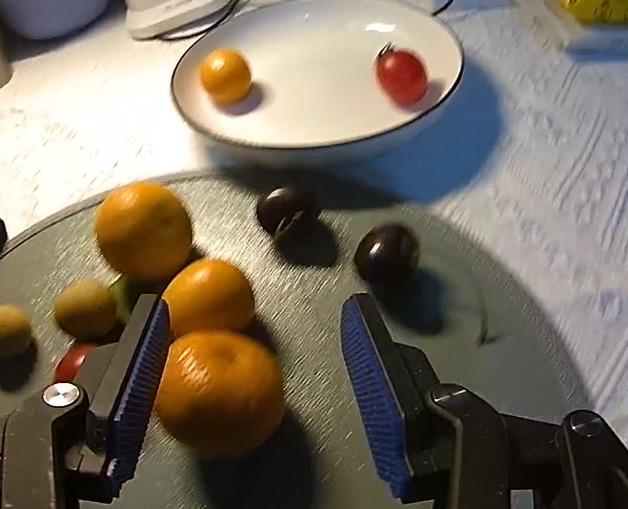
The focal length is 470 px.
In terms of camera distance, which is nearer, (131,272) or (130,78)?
(131,272)

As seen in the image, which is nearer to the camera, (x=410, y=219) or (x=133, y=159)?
(x=410, y=219)

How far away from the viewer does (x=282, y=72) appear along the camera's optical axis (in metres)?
0.299

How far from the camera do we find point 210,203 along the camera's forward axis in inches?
9.30

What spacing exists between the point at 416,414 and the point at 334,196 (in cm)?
15.9

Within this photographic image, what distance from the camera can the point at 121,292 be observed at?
7.99 inches

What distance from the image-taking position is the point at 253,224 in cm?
22.4

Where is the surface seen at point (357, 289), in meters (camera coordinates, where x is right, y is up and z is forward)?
(0.018, -0.015, 0.196)

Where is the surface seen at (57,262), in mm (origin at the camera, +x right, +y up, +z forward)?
(-132, -7, 220)

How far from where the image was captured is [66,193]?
25.5 centimetres

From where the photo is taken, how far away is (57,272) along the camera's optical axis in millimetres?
215

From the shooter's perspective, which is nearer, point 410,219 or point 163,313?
point 163,313

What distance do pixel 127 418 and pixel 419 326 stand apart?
12.7 centimetres

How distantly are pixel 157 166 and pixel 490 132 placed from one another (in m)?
0.193

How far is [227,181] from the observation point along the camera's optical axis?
245mm

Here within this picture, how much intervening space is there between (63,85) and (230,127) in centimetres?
18.7

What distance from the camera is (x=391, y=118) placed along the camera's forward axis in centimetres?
25.7

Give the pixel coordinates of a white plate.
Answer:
(315, 133)

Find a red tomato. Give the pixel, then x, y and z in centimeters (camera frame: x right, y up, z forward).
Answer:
(400, 74), at (5.0, 9.8, 24.7)
